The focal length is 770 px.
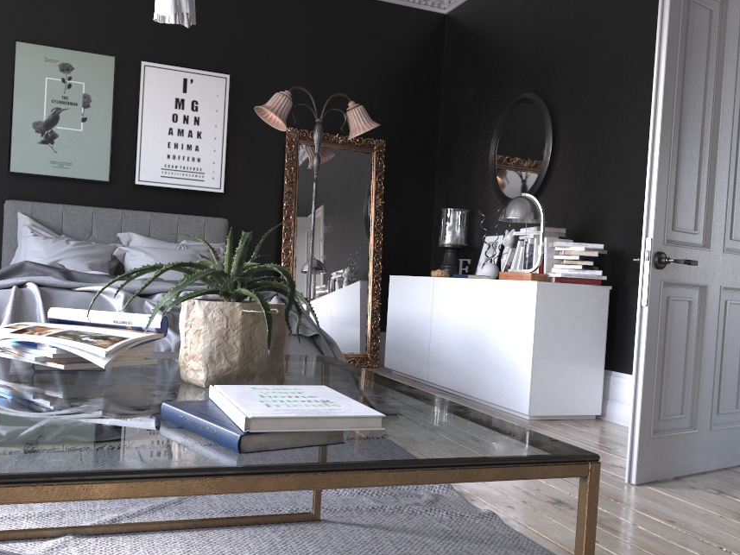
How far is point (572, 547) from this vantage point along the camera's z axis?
8.03 feet

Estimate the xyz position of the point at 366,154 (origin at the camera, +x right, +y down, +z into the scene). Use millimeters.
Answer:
(-32, -1185, 7406)

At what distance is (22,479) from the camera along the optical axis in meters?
0.92

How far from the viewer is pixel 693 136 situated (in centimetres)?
349

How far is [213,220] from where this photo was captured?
22.3 feet

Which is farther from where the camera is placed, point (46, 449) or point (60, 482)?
point (46, 449)

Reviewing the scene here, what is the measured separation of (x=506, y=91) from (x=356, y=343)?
264 cm

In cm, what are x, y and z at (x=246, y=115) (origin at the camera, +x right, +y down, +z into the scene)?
(-112, -147, 702)

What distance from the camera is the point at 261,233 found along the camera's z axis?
23.3ft

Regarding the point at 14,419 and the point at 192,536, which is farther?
the point at 192,536

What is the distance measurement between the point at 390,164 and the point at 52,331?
596cm

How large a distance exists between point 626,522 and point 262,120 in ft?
17.3

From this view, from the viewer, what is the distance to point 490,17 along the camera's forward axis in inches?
271

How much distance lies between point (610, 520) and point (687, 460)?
968 mm

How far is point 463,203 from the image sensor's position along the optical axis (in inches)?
281

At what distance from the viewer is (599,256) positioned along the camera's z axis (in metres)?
5.22

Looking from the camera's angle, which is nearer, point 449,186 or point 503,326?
point 503,326

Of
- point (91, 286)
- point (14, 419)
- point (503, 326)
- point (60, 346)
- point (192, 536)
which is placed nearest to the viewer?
point (14, 419)

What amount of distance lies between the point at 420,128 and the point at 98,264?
3.40m

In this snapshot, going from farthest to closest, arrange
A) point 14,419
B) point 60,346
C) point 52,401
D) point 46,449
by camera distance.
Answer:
point 60,346 > point 52,401 > point 14,419 > point 46,449

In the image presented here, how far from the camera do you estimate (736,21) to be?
11.9 feet

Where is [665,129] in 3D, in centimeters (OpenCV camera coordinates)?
(128, -64, 332)

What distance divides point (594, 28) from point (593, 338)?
2220 mm
